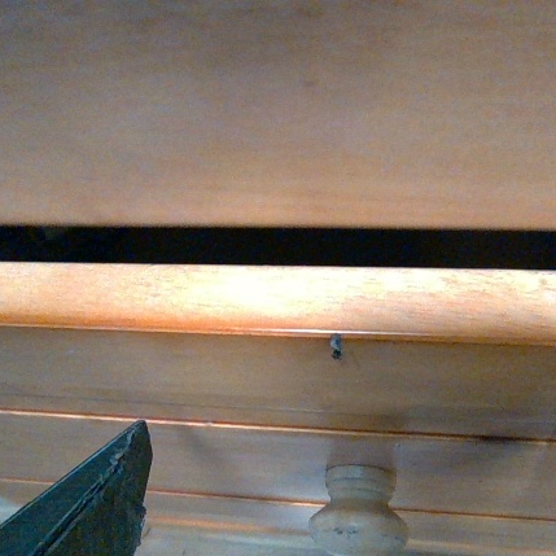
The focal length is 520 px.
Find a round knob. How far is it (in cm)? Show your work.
Pixel: (355, 528)
Edge pixels: (311, 517), (399, 517)
Span in pixels = 399 - 311 = 88 px
True span ≈ 2.0 cm
Depth = focal length * true span / span in pixels = 520 * 2.0 / 88 = 11.8 cm
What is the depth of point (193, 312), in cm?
7.9
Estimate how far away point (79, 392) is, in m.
0.101
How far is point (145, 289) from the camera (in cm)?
8.1
